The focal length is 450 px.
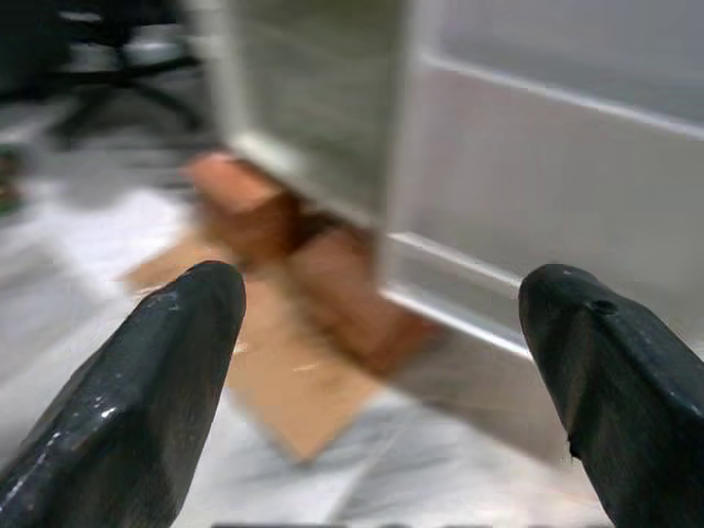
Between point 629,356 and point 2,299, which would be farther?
point 2,299

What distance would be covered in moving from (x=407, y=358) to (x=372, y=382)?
0.089m

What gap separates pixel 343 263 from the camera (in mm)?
816

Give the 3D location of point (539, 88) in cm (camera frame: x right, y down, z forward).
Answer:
(17.3, -16.5, 41.8)

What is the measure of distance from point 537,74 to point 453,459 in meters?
0.643

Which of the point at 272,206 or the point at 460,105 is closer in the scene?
the point at 460,105

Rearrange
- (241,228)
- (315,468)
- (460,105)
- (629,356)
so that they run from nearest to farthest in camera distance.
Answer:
(629,356) < (460,105) < (315,468) < (241,228)

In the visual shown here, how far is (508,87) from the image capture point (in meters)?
0.417

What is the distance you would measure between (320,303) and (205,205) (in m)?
0.344

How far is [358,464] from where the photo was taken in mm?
776

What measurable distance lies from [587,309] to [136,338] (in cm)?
7.1

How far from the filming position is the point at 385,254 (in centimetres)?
65.3

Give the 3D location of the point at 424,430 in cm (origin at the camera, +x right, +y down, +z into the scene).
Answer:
(12.5, 30.6, 81.8)

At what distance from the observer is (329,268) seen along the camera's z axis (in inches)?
31.87

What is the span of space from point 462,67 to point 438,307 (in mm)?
357

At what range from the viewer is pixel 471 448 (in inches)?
31.62

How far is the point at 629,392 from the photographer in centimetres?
6.4

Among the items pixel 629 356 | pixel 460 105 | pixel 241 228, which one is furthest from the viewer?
pixel 241 228

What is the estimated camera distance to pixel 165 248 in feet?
3.463

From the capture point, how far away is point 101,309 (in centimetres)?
93.8

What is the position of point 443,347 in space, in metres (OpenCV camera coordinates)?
(0.180, 0.171, 0.916)

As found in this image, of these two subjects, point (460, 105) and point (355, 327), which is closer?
point (460, 105)

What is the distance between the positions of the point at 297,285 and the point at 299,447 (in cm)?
34.5
